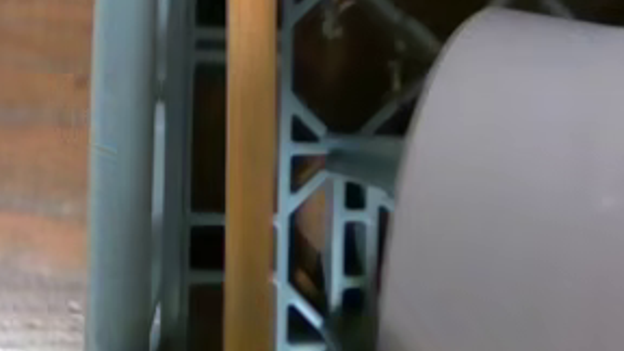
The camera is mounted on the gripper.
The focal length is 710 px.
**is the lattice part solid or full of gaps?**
full of gaps

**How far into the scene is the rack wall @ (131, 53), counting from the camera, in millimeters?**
109 mm

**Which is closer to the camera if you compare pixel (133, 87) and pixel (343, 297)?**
pixel (133, 87)

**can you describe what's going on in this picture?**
it's a blurry close-up of a blue-grey plastic rack or basket with a lattice pattern, next to a reddish-brown surface. a thin tan stick-like piece runs up and down across it, and a big smooth pale object with a curved edge fills the right side.

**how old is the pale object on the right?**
i can't tell its age from a photo.

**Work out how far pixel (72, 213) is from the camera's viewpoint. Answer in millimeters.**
202 mm

